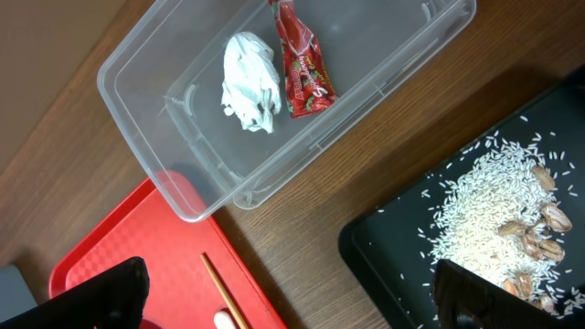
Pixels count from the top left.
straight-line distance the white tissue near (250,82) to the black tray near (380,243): 21.7 cm
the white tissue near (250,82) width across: 6.0 cm
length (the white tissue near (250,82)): 9.9 cm
